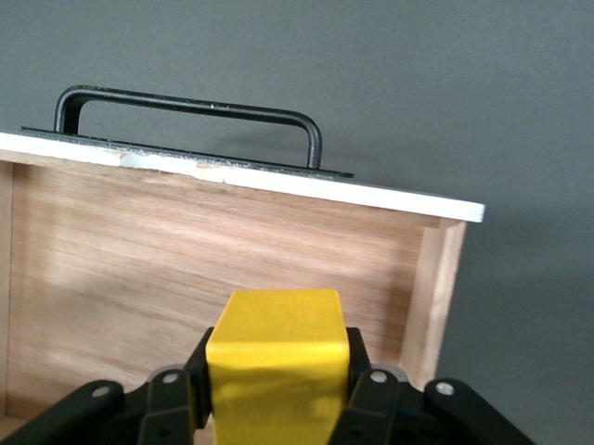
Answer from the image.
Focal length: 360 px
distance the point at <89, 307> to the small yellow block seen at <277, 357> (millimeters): 218
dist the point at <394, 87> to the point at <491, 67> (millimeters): 83
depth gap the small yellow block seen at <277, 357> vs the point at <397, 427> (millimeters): 20
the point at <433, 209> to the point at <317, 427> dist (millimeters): 105
